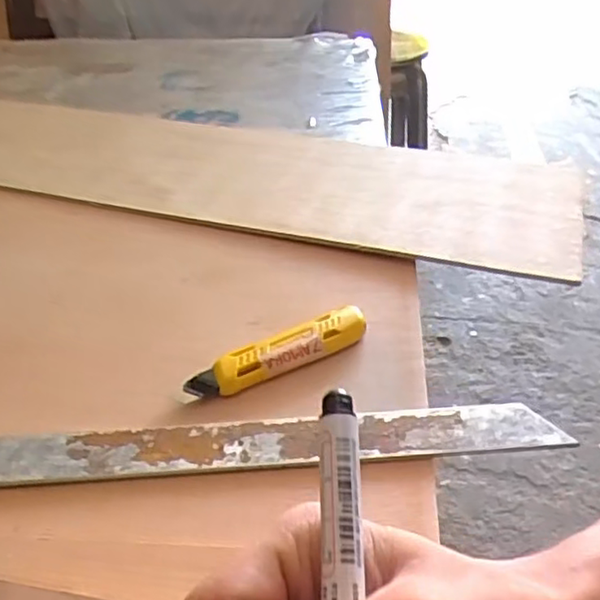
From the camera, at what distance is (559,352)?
166.0cm

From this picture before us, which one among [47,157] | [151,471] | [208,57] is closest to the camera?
[151,471]

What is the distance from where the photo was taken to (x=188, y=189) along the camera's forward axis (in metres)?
0.673

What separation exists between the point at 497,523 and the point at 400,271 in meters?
0.892

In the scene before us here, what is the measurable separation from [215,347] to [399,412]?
150 mm

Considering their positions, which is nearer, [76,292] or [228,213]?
[76,292]

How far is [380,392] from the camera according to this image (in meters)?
0.452

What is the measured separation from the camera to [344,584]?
0.159m

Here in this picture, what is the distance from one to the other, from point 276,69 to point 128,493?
0.801 meters

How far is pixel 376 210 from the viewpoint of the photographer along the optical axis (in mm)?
637

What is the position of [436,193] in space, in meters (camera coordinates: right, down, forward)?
(0.138, -0.108, 0.653)

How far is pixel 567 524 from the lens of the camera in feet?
4.126

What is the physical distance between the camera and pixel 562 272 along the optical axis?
542 millimetres

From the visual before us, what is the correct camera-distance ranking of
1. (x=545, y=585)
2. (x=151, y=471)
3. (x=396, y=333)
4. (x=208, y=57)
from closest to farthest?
1. (x=545, y=585)
2. (x=151, y=471)
3. (x=396, y=333)
4. (x=208, y=57)

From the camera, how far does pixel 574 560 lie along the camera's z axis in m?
0.192

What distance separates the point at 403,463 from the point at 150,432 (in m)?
0.163

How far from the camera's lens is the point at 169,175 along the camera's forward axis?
70.5cm

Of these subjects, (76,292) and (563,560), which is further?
(76,292)

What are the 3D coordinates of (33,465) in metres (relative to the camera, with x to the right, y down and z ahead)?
(-0.163, 0.102, 0.394)

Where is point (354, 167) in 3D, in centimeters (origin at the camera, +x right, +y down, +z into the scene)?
(6.2, -15.0, 72.6)

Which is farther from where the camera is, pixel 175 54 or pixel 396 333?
pixel 175 54

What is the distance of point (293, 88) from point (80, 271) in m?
0.523

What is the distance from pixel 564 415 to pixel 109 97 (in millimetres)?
1163
